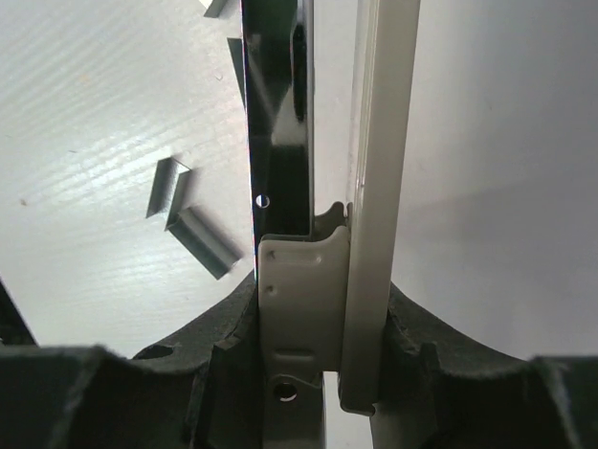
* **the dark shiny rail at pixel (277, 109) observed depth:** 9.2 centimeters.
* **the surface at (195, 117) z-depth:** 18.3 centimeters.
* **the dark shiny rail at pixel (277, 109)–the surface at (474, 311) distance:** 11.7 centimeters.
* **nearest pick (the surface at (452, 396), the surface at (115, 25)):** The surface at (452, 396).
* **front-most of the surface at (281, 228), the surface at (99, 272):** The surface at (281, 228).
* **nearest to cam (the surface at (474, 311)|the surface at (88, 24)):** The surface at (474, 311).
